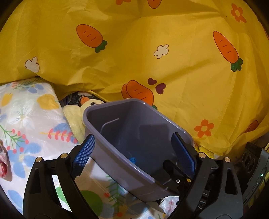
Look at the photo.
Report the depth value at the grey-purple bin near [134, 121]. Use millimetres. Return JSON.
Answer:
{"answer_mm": 361}
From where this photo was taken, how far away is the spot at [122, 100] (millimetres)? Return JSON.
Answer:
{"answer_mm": 280}
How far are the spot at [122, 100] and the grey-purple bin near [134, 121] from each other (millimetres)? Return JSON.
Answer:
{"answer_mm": 112}
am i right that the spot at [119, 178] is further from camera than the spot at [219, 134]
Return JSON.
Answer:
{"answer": false}
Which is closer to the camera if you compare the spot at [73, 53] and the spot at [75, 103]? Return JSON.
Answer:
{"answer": "spot at [73, 53]"}
